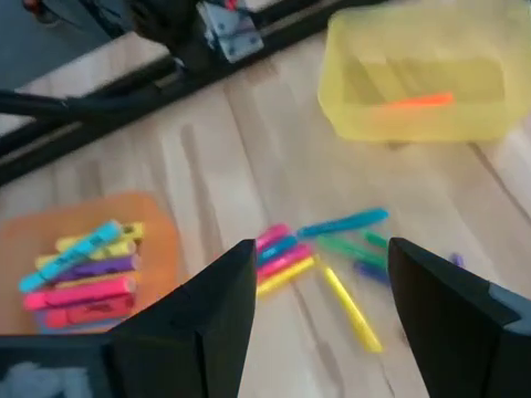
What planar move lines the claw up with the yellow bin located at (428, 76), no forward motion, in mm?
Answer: Right by 136 millimeters and up by 40 millimeters.
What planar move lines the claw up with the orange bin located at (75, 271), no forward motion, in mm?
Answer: Left by 242 millimeters and down by 151 millimeters.
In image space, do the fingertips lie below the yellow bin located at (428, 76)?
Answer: Yes.
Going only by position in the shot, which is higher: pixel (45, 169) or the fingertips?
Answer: Pixel (45, 169).
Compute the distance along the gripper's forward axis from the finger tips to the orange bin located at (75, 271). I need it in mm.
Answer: 227 millimeters.
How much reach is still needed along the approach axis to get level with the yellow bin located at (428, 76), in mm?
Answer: 321 millimeters.
